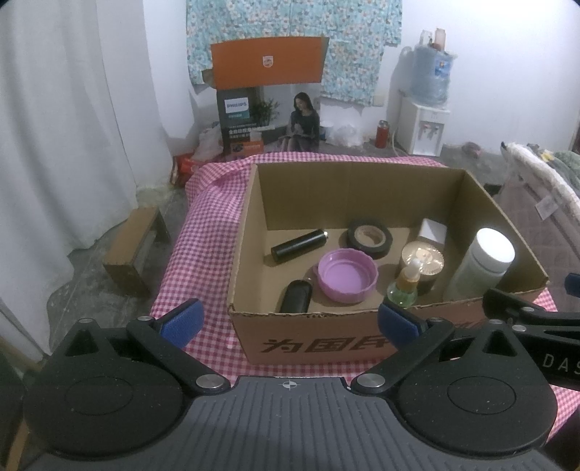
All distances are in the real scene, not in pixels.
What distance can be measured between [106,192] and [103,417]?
132.4 centimetres

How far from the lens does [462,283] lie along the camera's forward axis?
0.253 metres

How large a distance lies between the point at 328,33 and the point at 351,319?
172.7 centimetres

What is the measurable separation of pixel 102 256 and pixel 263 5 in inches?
63.56

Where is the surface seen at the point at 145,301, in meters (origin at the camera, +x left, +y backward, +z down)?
(0.511, -0.838, 0.218)

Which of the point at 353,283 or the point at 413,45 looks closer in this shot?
the point at 353,283

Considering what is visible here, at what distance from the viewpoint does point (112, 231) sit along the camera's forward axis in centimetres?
111.2

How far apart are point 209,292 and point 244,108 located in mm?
928

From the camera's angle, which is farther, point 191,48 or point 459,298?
point 191,48

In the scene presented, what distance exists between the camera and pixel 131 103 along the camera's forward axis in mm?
1047

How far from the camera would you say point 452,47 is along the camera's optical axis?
1.242 metres

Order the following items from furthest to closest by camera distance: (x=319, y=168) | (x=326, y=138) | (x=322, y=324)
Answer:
(x=326, y=138) → (x=319, y=168) → (x=322, y=324)

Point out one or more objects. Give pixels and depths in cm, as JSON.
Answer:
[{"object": "black tube", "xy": [299, 246], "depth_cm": 35.3}, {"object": "purple lid", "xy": [346, 275], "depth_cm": 32.5}, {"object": "small black case", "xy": [295, 295], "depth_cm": 30.2}, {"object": "red checked cloth", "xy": [203, 232], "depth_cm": 39.5}, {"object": "black tape roll", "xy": [370, 237], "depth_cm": 37.6}, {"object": "cardboard box", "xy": [311, 340], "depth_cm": 20.7}]

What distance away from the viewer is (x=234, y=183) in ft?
1.613

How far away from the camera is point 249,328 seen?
190 millimetres

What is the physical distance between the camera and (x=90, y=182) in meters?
0.949

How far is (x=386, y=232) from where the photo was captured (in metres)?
0.373

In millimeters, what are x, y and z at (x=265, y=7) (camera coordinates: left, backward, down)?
(156, -1173, -1373)
